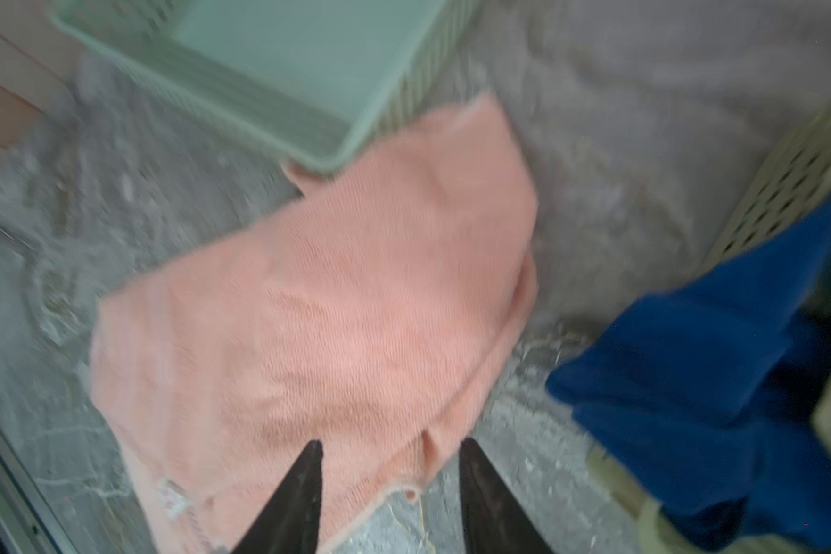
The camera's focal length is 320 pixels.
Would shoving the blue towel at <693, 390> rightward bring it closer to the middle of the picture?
no

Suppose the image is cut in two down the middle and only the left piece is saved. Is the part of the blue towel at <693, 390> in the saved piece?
no

